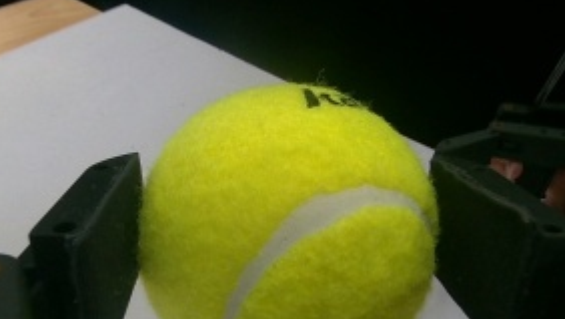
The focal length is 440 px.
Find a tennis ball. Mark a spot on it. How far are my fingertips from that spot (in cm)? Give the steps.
Where the fingertips would meet: pixel (275, 203), depth ≈ 10.8 cm
Tennis ball: pixel (287, 241), depth ≈ 6.5 cm
Ahead = object depth - fingertip depth = 6.5 - 10.8 = -4.3 cm
Right of the fingertips ≈ 0.0 cm
Down from the fingertips ≈ 0.7 cm
Straight-line distance = √(ahead² + right² + down²) = √((-4.3)² + 0.0² + 0.7²) = 4.4 cm
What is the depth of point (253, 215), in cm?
6.6
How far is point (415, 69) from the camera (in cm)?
94.8
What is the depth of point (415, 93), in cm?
97.3
